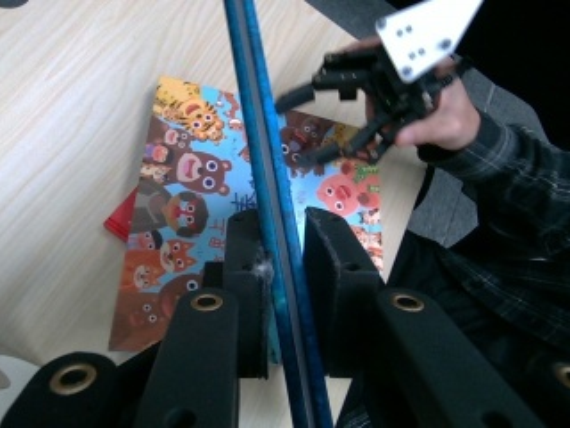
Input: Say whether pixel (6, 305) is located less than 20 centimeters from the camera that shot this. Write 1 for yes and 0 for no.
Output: 0
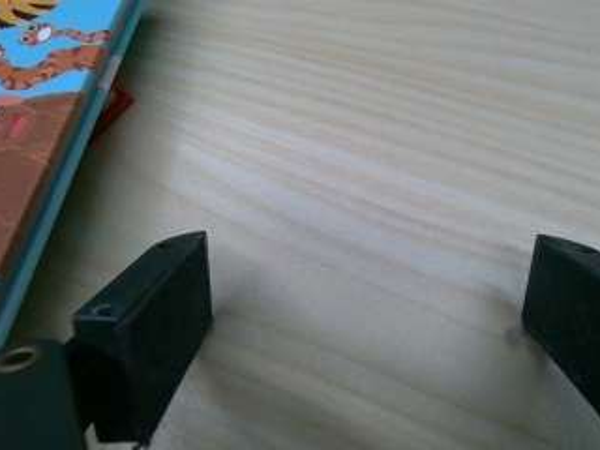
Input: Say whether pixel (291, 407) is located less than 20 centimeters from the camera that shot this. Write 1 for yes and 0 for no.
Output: 1
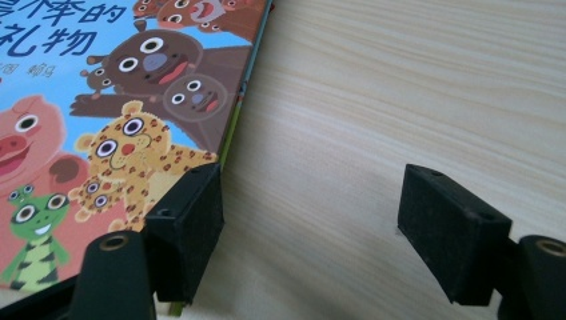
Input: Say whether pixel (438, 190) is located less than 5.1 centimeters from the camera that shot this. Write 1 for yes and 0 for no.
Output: 0
